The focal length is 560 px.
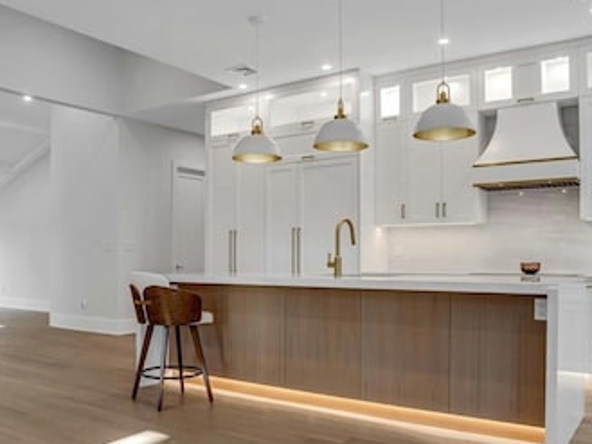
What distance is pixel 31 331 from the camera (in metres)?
7.51

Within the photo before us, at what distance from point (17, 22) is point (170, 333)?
419 cm

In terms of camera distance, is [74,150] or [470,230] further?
[74,150]

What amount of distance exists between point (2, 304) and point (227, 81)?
783 cm

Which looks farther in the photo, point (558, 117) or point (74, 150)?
point (74, 150)

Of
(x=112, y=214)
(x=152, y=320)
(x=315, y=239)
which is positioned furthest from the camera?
(x=112, y=214)

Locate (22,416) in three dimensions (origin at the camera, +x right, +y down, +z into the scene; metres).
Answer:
(-1.80, 1.28, 3.57)

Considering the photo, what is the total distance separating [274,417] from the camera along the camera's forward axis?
355 cm

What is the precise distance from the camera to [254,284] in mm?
3904

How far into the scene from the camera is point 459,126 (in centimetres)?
344

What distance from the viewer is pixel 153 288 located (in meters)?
3.81

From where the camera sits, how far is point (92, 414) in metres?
3.63

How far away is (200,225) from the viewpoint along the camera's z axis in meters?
8.84

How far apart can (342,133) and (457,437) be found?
2108mm

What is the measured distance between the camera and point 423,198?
574 centimetres

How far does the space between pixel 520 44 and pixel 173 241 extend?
210 inches

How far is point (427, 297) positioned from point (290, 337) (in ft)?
3.41

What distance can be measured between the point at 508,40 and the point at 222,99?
3.37m

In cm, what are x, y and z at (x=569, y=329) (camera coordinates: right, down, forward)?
(148, 59, 301)

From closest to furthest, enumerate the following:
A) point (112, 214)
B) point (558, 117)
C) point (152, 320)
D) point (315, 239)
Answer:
point (152, 320)
point (558, 117)
point (315, 239)
point (112, 214)

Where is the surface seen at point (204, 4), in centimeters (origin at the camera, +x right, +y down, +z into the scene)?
(-72, -168, 449)

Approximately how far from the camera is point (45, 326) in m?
8.13

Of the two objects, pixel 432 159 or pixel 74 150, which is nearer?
pixel 432 159
